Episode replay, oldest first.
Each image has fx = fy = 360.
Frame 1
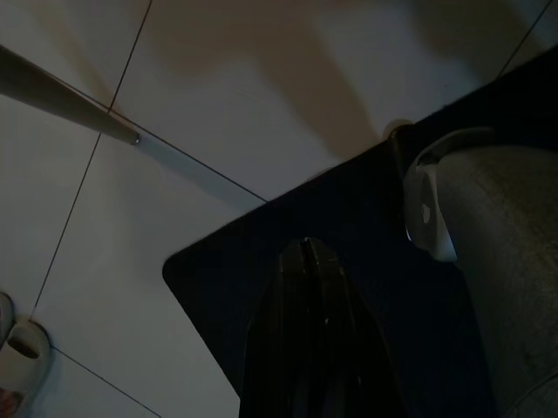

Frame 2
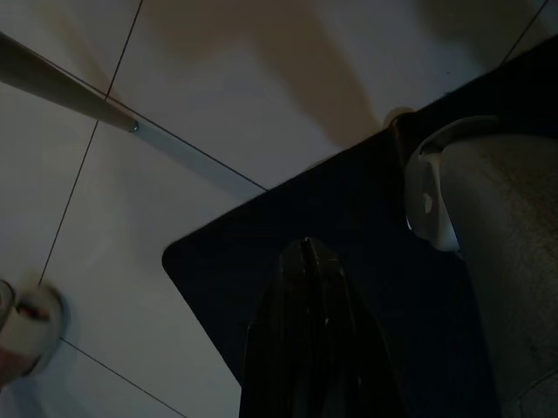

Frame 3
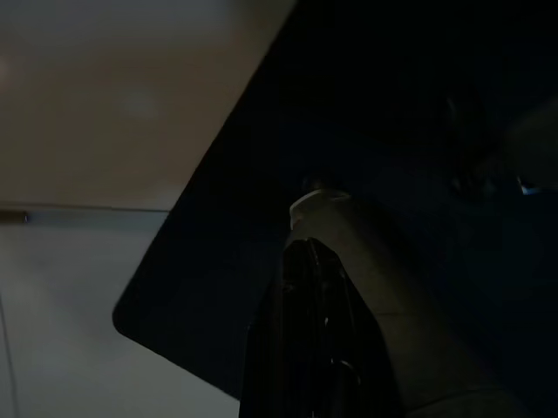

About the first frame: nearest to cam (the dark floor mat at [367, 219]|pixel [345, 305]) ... pixel [345, 305]
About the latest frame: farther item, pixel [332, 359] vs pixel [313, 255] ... pixel [313, 255]
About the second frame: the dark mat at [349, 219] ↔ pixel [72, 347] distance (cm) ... 68
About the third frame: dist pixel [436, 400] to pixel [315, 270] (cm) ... 4
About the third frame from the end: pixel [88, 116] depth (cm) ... 46
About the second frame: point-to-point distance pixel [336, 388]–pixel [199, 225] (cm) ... 61
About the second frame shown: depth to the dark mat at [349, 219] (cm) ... 60
